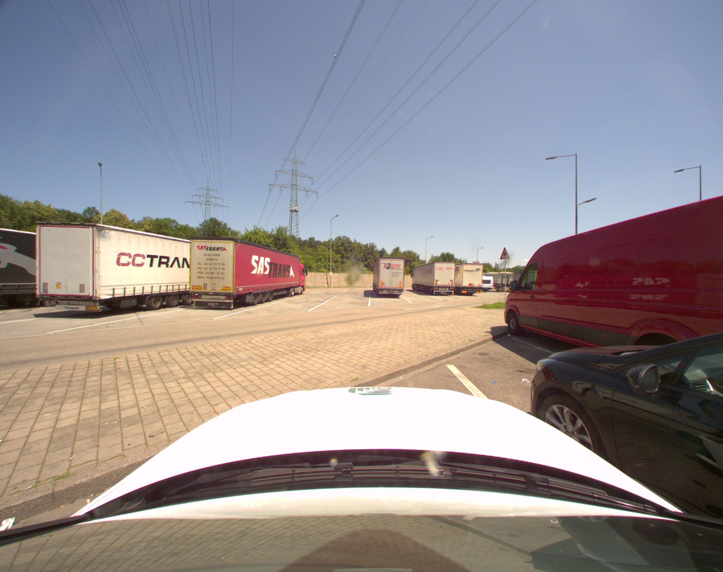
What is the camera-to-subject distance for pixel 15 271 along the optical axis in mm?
13527

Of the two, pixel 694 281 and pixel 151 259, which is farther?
pixel 151 259

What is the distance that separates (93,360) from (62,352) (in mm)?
2181

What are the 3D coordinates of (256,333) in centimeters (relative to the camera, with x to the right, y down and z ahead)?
(-336, 148, 825)

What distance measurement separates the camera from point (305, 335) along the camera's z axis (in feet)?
24.1

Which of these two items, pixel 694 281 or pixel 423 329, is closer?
pixel 694 281

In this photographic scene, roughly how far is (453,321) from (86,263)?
50.3 feet

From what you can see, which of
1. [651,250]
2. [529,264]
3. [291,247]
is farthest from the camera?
[291,247]

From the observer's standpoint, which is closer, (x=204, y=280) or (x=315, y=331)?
(x=315, y=331)

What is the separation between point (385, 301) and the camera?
23.0 m

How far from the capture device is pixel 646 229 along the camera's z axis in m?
3.96

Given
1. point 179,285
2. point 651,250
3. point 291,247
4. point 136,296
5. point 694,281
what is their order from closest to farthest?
point 694,281 → point 651,250 → point 136,296 → point 179,285 → point 291,247

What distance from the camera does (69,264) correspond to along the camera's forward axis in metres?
11.4

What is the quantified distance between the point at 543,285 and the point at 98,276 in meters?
16.5

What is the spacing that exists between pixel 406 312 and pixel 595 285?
945 cm

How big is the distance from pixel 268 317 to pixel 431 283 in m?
24.0

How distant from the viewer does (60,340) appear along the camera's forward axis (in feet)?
25.2

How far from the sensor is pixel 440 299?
26.6 meters

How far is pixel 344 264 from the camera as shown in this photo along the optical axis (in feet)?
184

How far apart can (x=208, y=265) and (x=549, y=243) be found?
51.5 ft

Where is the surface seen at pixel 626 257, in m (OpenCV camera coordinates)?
(4.07, -0.42, 4.23)

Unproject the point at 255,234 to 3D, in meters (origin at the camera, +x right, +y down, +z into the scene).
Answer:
(-18.20, -8.05, 44.23)

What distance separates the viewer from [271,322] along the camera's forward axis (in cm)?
1101
